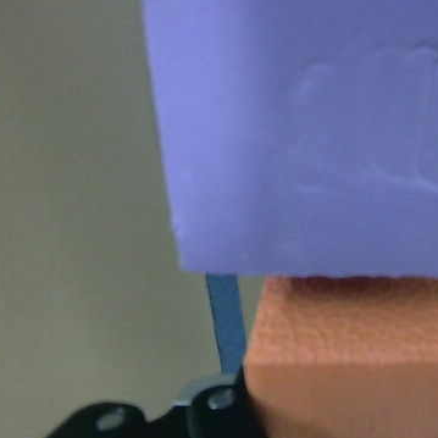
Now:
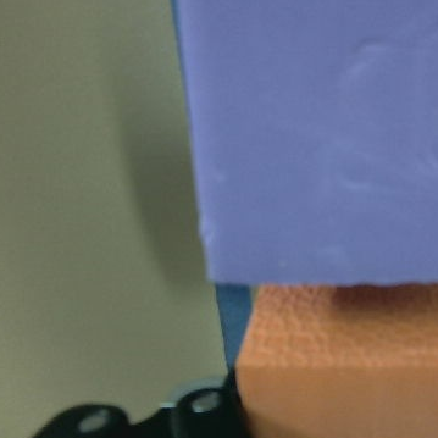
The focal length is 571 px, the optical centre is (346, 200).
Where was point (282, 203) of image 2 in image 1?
[242, 203]
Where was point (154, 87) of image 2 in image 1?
[146, 86]
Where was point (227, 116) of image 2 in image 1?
[192, 125]
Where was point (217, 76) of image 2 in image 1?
[182, 90]
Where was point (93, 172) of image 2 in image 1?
[91, 164]
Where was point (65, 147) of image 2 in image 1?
[65, 140]
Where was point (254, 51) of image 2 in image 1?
[214, 68]
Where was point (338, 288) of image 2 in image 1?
[307, 278]
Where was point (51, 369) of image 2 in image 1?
[55, 344]
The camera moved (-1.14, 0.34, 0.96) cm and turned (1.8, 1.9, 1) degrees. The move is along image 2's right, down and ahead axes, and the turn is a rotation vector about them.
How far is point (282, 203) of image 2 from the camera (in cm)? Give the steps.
In image 1: (242, 203)
Lens distortion: small
Corrected for the turn = (242, 203) rotated by (-1.8, -1.9, -1) degrees = (222, 223)
Shift in x = 222 − 282 = -60 px
Pixels from centre = 222 − 346 = -124 px
Depth = (focal length × move right − pixels from centre × move ahead) ÷ shift = (571 × (-1.14) − (-124) × 0.96) ÷ (-60) = (-650.94 − (-119.04)) ÷ (-60) = -531.9 ÷ (-60) = 8.9 cm
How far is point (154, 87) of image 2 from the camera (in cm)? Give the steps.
In image 1: (146, 86)
Lens distortion: small
Corrected for the turn = (146, 86) rotated by (-1.8, -1.9, -1) degrees = (124, 107)
Shift in x = 124 − 154 = -30 px
Pixels from centre = 124 − 346 = -222 px
Depth = (focal length × move right − pixels from centre × move ahead) ÷ shift = (571 × (-1.14) − (-222) × 0.96) ÷ (-30) = (-650.94 − (-213.12)) ÷ (-30) = -437.82 ÷ (-30) = 14.6 cm
